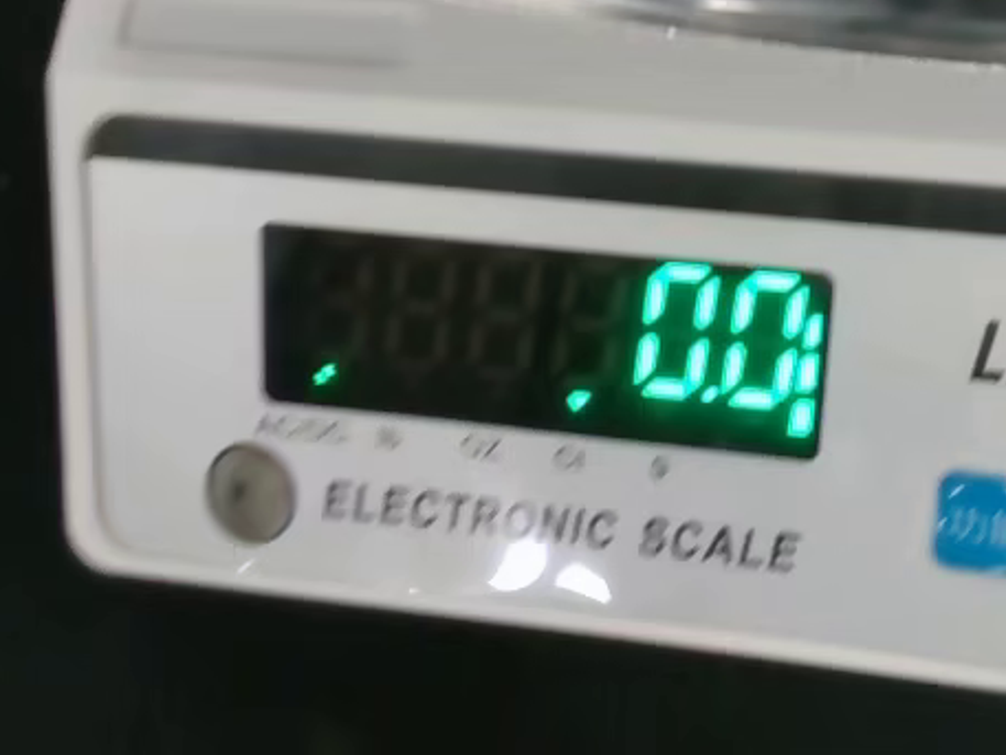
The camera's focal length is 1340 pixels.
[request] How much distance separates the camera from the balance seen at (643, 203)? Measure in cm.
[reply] 17.2
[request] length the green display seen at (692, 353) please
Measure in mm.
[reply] 75
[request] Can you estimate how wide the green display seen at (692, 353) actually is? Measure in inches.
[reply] 1.0
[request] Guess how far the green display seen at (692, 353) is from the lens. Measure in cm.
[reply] 17.5
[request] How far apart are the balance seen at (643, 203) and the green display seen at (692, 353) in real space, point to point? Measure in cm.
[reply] 2.1
